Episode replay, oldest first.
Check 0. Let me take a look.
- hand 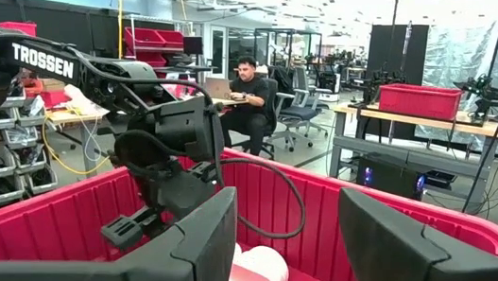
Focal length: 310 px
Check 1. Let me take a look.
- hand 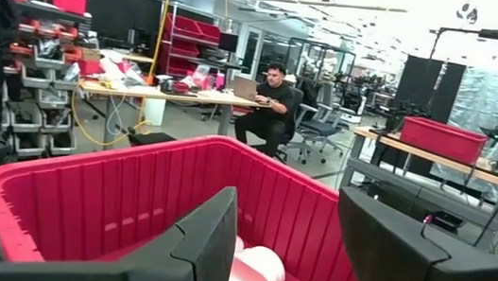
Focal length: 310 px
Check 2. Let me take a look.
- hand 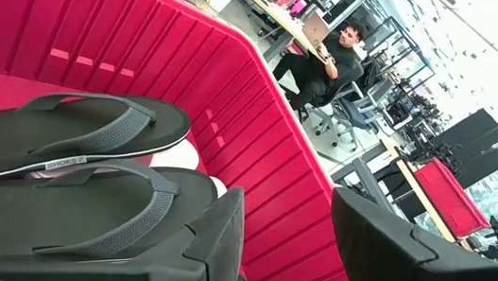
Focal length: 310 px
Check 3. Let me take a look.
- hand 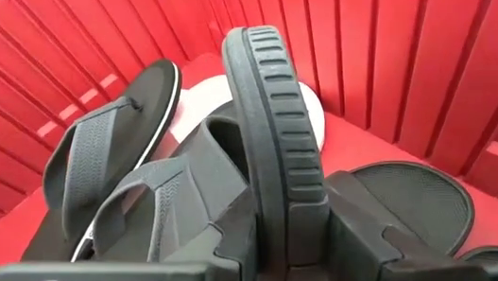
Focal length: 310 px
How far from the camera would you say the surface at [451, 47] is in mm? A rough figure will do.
196mm
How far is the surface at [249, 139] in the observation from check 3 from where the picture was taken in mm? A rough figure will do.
76mm
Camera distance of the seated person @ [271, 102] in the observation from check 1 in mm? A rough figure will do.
3199mm
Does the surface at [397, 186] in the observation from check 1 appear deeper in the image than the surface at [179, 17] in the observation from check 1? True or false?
false
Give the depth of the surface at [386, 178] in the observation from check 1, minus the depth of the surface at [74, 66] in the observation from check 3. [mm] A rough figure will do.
2177mm
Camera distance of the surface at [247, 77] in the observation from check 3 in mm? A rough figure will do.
77mm
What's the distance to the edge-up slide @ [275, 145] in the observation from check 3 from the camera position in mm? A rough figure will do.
76mm
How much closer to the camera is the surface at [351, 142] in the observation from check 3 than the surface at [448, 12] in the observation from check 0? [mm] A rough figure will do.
3543mm
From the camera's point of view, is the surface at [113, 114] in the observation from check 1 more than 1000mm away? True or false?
true
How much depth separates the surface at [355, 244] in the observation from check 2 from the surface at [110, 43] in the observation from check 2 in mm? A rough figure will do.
362mm
